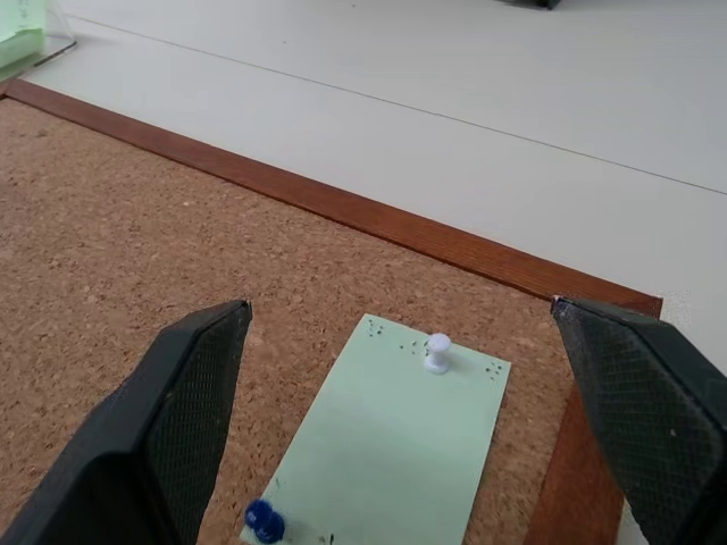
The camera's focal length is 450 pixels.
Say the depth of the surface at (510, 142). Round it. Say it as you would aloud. twenty-four centimetres
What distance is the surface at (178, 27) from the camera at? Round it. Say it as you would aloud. thirty-nine centimetres
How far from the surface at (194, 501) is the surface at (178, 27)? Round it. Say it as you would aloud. forty-two centimetres
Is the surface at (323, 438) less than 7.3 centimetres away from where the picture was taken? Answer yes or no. no
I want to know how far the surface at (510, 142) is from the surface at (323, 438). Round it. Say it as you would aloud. nineteen centimetres
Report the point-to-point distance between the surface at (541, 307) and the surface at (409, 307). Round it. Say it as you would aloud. four centimetres
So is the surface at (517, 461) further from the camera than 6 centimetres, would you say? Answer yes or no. yes
